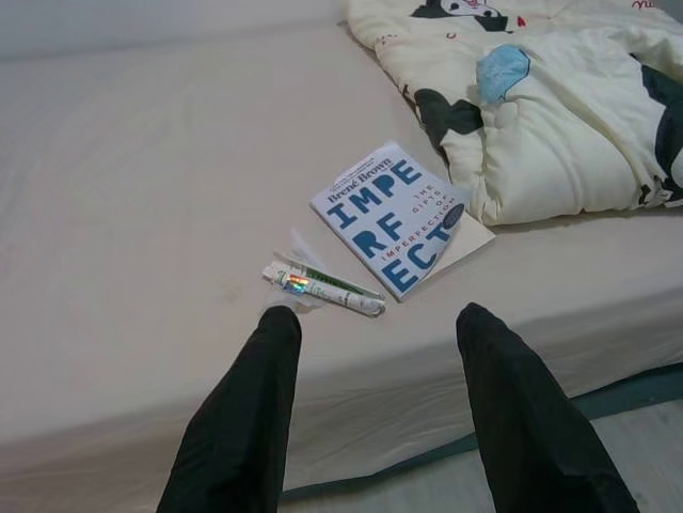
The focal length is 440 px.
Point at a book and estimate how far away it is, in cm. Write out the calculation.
Location: (399, 216)
Edges: (356, 255), (447, 182)
Size in the image = sqrt((447 - 356)**2 + (255 - 182)**2) = 117 px
Actual size ~ 14.2 cm
Distance from the camera = focal length * actual size / size in the image = 440 * 14.2 / 117 = 53.4 cm
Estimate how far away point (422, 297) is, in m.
0.467
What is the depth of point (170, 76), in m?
0.847
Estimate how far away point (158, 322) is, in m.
0.469
